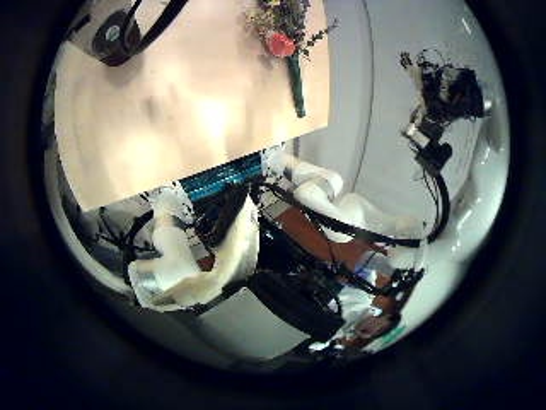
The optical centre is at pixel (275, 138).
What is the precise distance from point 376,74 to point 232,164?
43.92 inches

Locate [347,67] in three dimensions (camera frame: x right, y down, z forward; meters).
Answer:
(0.605, -0.599, 0.906)

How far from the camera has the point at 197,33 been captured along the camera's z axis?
240 mm

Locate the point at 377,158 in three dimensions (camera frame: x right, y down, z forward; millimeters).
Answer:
(864, 160, 895)

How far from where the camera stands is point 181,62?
0.805ft

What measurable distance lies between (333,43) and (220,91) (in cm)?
113.1

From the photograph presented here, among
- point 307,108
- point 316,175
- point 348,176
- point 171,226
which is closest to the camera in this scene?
point 171,226

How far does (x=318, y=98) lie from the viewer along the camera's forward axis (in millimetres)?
628

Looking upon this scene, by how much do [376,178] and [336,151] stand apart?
0.462m

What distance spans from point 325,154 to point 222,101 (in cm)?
125.6

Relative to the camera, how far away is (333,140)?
1224mm

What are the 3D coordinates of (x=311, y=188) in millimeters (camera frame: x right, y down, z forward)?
(99, 136, 331)

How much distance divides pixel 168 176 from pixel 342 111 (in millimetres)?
1249

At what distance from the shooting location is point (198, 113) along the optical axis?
31.3cm

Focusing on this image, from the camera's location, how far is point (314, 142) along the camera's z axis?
142.0 cm

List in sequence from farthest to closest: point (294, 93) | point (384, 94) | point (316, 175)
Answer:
1. point (384, 94)
2. point (294, 93)
3. point (316, 175)

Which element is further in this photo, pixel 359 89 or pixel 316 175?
pixel 359 89

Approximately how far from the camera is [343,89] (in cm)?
99.7

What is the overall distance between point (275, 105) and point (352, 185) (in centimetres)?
121.1

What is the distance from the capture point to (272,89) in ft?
1.448

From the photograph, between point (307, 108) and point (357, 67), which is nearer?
point (307, 108)

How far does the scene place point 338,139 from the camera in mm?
1173
